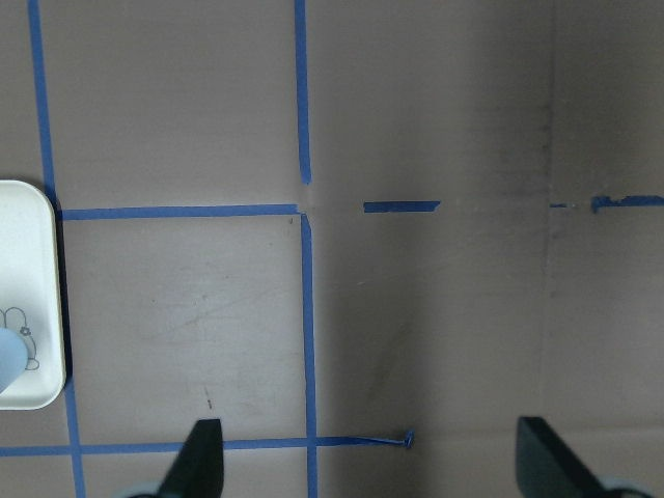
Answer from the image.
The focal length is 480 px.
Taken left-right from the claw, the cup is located 31.4 cm left.
